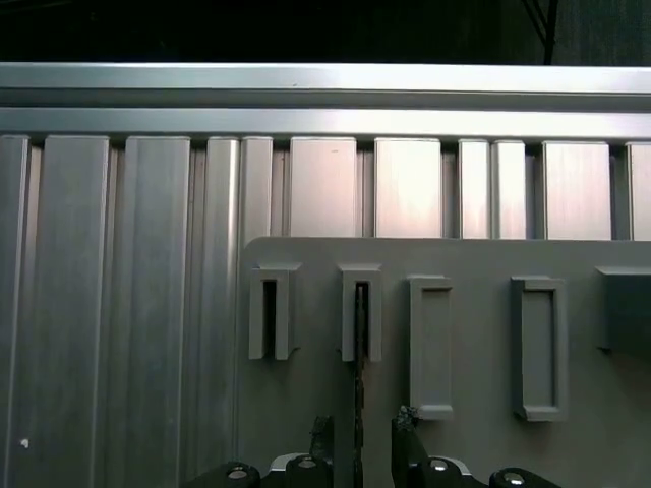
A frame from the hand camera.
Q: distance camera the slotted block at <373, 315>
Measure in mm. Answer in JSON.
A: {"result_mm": 159}
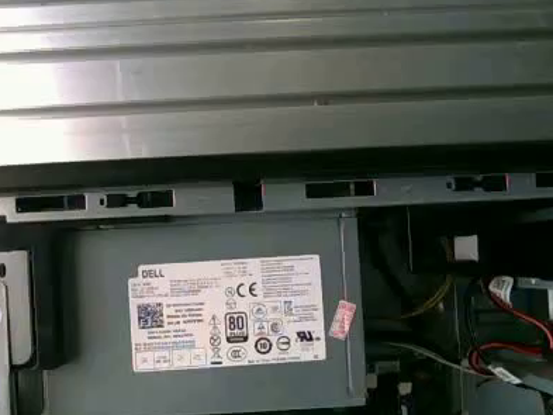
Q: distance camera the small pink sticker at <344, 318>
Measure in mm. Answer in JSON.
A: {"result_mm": 226}
